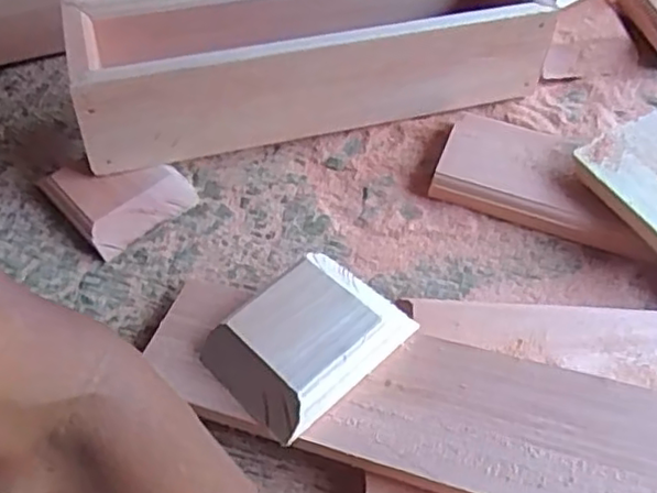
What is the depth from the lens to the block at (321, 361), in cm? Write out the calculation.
Edges: (236, 402), (365, 284)
Real size across the view: about 13.4 cm
Size in pixels = sqrt((365 - 236)^2 + (402 - 284)^2) = 175 px
Focal length: about 710 px
Distance from the camera = focal length * real size / size in pixels = 710 * 13.4 / 175 = 54.4 cm
